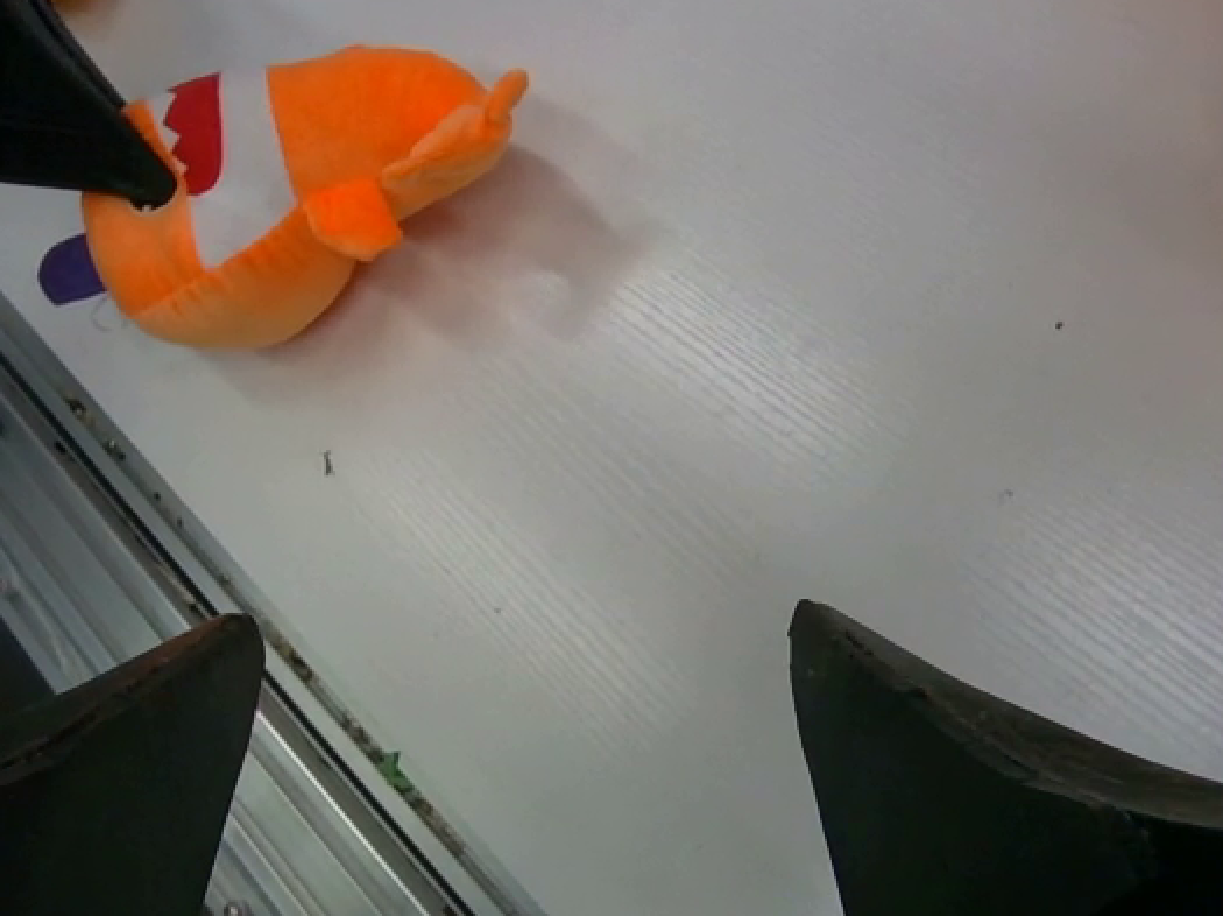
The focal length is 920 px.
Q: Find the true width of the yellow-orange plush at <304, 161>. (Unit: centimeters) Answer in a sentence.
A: The real-world width of the yellow-orange plush at <304, 161> is close to 9.6 centimeters.
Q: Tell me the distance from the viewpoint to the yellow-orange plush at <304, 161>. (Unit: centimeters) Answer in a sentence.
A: The yellow-orange plush at <304, 161> lies at roughly 36.6 centimeters from the camera.
